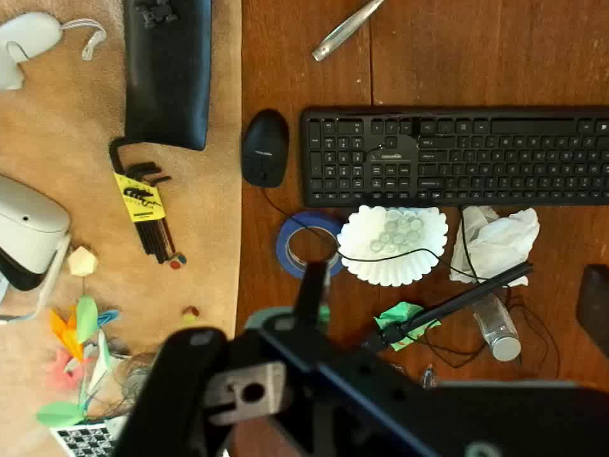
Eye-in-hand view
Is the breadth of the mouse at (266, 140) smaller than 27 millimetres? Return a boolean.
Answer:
False
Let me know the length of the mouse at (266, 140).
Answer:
About 105 millimetres
